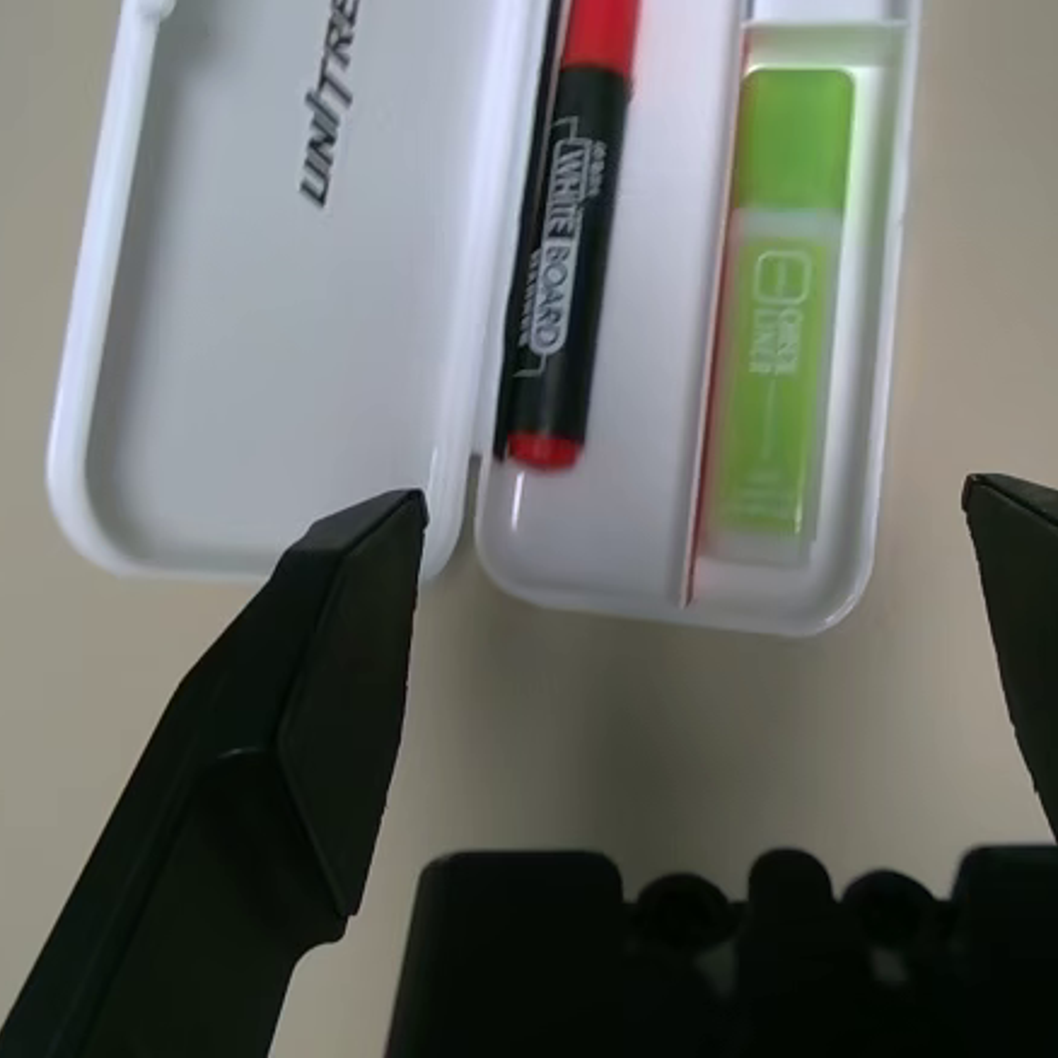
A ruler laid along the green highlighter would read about 11 centimeters.
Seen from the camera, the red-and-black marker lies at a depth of 21 centimeters.
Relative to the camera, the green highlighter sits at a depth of 22 centimeters.
